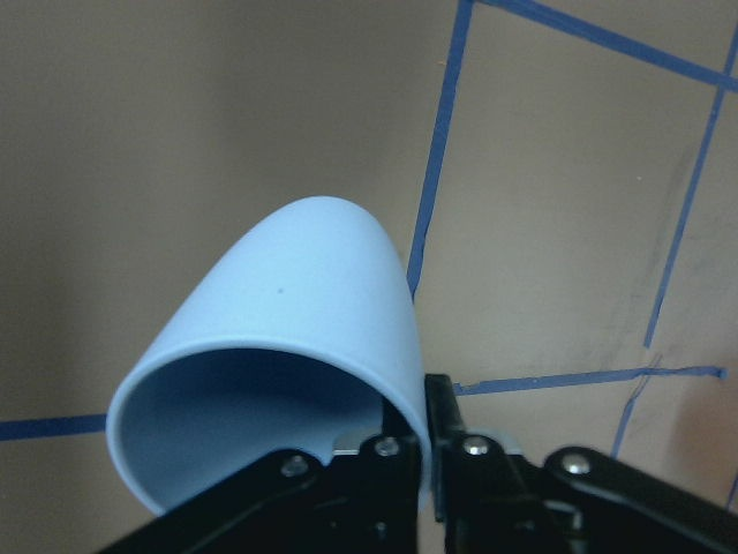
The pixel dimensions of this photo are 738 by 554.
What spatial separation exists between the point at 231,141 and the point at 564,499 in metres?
0.211

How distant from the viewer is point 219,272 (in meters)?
0.150

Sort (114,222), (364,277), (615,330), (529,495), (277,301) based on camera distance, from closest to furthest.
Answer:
(529,495), (277,301), (364,277), (114,222), (615,330)

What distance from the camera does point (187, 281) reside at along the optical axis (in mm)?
263

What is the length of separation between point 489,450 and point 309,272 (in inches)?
2.57

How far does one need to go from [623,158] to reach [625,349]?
0.159 meters

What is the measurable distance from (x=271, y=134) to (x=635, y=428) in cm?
41.2

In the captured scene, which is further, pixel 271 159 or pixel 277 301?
pixel 271 159

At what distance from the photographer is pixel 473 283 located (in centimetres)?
34.5

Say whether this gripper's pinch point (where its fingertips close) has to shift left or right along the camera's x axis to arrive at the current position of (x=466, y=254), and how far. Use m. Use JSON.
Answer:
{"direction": "right", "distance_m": 0.043}

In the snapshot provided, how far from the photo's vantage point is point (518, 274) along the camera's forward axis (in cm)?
36.1

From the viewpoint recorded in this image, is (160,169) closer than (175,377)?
No

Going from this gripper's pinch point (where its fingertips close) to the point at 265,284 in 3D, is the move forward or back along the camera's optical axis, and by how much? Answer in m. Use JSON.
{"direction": "back", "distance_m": 0.022}

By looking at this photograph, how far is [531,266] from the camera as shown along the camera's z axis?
1.193 feet

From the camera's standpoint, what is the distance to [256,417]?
7.06 inches

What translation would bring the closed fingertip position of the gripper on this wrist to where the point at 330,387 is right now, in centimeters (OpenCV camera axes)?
(-2.9, 0.2, 3.9)

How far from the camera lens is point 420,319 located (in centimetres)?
33.4

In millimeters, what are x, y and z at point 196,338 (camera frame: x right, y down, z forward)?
(-41, 14, 120)

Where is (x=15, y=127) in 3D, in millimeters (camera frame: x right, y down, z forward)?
(-145, -59, 214)

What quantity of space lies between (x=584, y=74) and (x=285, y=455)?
0.314 m

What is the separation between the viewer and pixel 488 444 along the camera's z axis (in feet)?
0.365

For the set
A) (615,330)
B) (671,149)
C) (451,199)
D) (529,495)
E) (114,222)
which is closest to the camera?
(529,495)

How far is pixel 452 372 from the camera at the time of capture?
1.180 feet

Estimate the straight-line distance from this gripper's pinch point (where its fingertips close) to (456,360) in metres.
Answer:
0.204

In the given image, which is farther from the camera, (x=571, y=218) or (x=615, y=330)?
(x=615, y=330)

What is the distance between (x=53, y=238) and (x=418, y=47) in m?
0.197

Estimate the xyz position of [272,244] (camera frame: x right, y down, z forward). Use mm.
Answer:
(-31, -9, 159)
